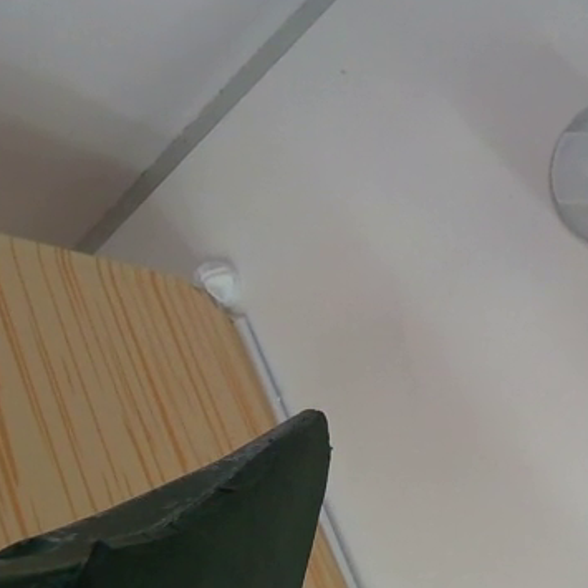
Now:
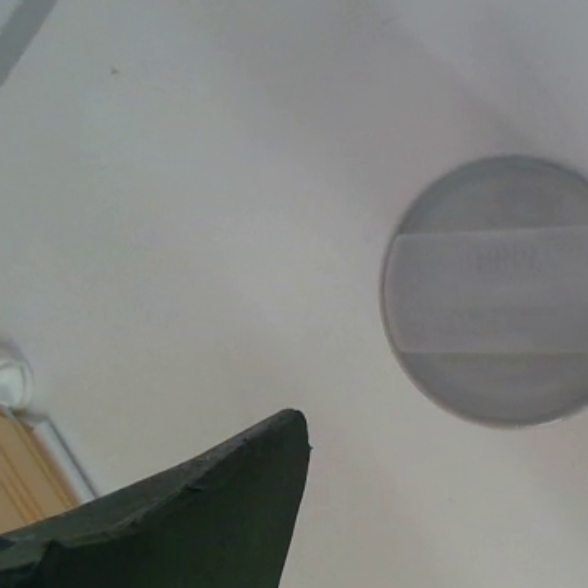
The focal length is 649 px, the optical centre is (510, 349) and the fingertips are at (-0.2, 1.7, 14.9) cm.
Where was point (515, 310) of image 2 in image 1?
out of view
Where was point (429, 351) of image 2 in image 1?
[578, 203]
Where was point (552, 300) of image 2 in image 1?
out of view
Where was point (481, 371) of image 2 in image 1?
out of view
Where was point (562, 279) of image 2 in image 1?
out of view
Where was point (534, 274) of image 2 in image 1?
out of view
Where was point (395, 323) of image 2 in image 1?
[557, 187]
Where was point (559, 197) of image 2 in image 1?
out of view
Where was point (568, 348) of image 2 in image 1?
out of view
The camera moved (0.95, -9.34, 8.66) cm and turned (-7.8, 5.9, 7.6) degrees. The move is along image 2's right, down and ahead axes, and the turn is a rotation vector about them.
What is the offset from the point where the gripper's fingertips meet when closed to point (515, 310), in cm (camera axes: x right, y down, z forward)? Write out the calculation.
Same point in image 1: out of view, so can't triangulate
Depth by eye ≈ 15.2 cm
Right of the camera = (x - centre x) × depth / focal length = (515 - 510) × 15.2 / 649 = 0.1 cm
Down from the camera = (y - centre y) × depth / focal length = (310 - 349) × 15.2 / 649 = -0.9 cm
Offset = (right, down, depth) - fingertips = (0.1, -0.9, 15.2) - (-0.2, 1.7, 14.9) = (0.3, -2.6, 0.3) cm
Between the fingers? no
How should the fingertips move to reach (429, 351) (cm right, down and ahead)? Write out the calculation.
Same point in image 1: (578, 203)
Lens distortion: small
Corrected for the turn = (578, 203) rotated by (7.8, -5.9, -7.6) degrees = (486, 104)
Disparity in y = 104 - 351 = -247 px
Pixels from centre = 104 - 349 = -245 px
Depth = (focal length × move down - pixels from centre × move ahead) / disparity = (649 × (-9.34) - (-245) × 8.66) / (-247) = (-6061.66 - (-2121.7)) / (-247) = -3939.96 / (-247) = 16.0 cm
Right of the camera = (x - centre x) × depth / focal length = (429 - 510) × 16.0 / 649 = -2.0 cm
Down from the camera = (y - centre y) × depth / focal length = (351 - 349) × 16.0 / 649 = 0.0 cm
Offset = (right, down, depth) - fingertips = (-2.0, 0.0, 16.0) - (-0.2, 1.7, 14.9) = (-1.8, -1.7, 1.1) cm
Between the fingers? no
